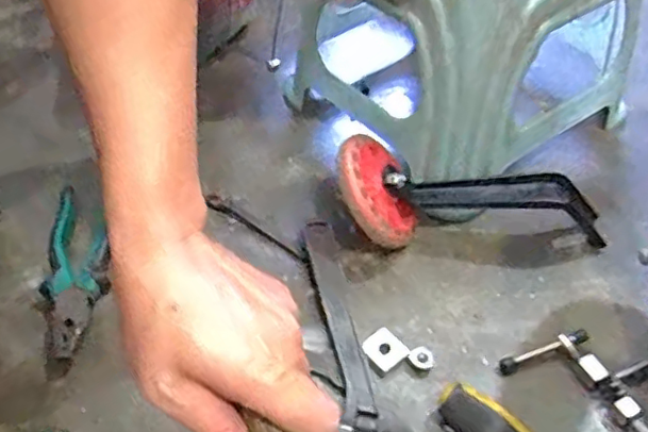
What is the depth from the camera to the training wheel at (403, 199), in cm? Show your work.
Opposite edges: (338, 184), (602, 237)
Physical span across the view: about 23.6 cm
Span in the image = sqrt((602 - 338)^2 + (237 - 184)^2) = 269 px
Focal length: about 640 px
Depth = focal length * physical span / span in the image = 640 * 23.6 / 269 = 56.1 cm
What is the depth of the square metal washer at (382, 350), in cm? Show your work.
Opposite edges: (369, 335), (398, 364)
Physical span across the view: about 3.1 cm
Span in the image = sqrt((398 - 369)^2 + (364 - 335)^2) = 41 px
Depth = focal length * physical span / span in the image = 640 * 3.1 / 41 = 48.4 cm
